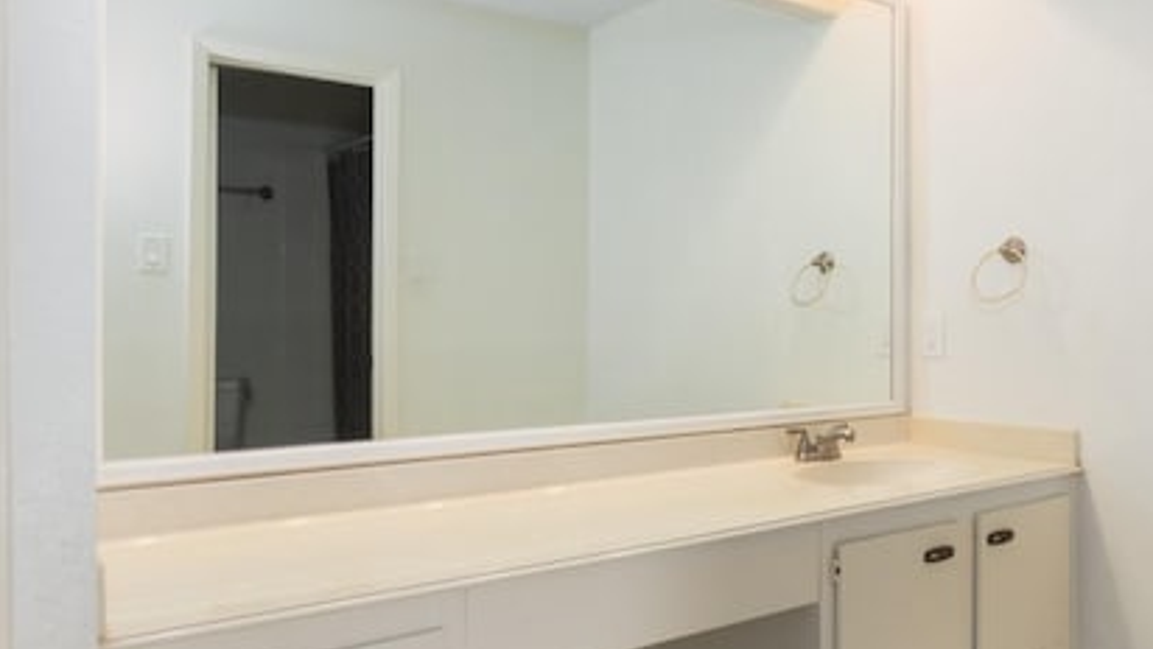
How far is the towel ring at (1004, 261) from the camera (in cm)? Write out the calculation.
Opposite edges: (1003, 239), (1003, 302)
Actual size ≈ 18.0 cm
Size in pixels = 302 - 239 = 63 px
Focal length ≈ 910 px
Depth = focal length * actual size / size in pixels = 910 * 18.0 / 63 = 260.0 cm
